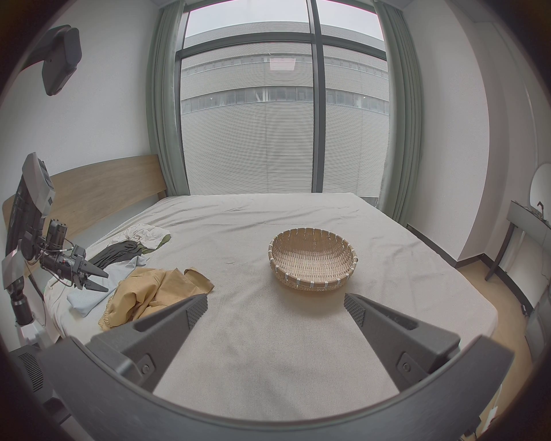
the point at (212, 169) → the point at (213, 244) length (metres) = 1.09
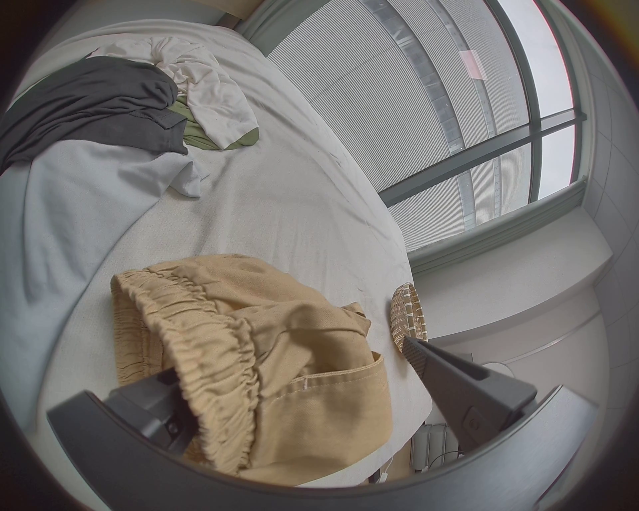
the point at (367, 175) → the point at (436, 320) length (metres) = 1.58
